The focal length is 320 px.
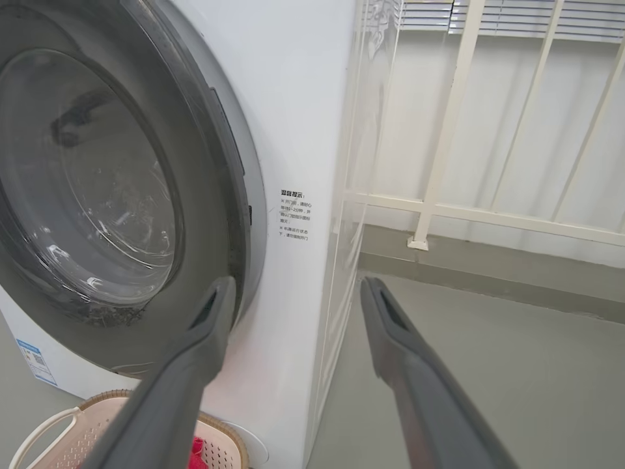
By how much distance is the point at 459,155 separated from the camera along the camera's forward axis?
129.6 centimetres

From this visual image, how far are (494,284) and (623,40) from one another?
79.4 cm

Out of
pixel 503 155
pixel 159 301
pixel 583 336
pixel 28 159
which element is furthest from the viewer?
pixel 503 155

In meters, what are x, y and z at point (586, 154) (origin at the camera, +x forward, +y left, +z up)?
(1.079, -0.871, 0.255)

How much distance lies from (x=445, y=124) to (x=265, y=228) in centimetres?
101.5

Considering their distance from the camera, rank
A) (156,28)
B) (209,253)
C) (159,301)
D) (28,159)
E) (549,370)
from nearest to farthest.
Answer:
1. (156,28)
2. (209,253)
3. (159,301)
4. (28,159)
5. (549,370)

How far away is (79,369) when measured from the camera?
54.4cm

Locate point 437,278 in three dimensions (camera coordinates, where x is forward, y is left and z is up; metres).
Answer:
(1.199, -0.455, -0.163)

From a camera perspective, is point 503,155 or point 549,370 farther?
point 503,155

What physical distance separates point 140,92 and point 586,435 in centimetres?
100.8

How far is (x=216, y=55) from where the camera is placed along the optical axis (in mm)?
281

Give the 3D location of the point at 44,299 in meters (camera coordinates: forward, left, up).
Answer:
(0.428, 0.396, -0.095)

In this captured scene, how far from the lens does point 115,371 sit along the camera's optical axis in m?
0.424

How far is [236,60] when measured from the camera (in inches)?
10.92

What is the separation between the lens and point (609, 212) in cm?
118.0

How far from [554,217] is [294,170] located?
1.231 metres

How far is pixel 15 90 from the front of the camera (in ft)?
1.203

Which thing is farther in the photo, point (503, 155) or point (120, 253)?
point (503, 155)

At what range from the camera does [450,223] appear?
4.588ft

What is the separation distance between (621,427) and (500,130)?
3.183ft

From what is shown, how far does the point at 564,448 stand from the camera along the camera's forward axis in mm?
640

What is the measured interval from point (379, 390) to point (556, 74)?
1177 mm

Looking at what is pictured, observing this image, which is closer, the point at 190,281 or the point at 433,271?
the point at 190,281
